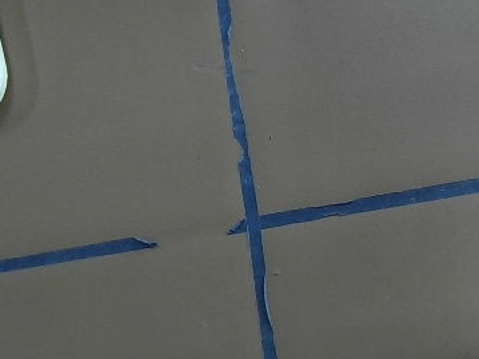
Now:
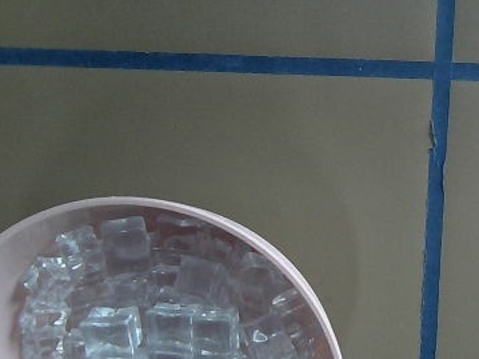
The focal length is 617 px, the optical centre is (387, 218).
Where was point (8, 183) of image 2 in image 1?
[478, 299]
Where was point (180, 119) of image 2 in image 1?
out of view
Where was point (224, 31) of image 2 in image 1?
out of view
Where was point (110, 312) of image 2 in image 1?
out of view
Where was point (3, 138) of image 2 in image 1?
[469, 259]
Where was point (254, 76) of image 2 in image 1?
out of view
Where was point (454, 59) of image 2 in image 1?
out of view
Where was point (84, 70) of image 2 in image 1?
out of view
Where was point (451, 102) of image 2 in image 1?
out of view
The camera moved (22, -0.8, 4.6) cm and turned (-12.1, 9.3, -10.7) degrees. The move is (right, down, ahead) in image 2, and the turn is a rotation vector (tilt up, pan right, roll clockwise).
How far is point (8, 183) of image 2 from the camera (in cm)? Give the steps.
In image 1: (478, 299)
Lens distortion: small
Corrected for the turn = (478, 299) rotated by (12.1, -9.3, 10.7) degrees = (373, 174)
Parallax in x = 373 - 8 = 365 px
Pixels from centre = 373 - 387 = -14 px
Depth = (focal length · move right - pixels from centre · move ahead) / parallax = (617 · 22 - (-14) · 4.6) / 365 = (13574 - (-64.4)) / 365 = 13638.4 / 365 = 37.4 cm
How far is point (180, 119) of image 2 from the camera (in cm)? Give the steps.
In image 1: out of view, so can't triangulate
Depth by eye ≈ 36.6 cm
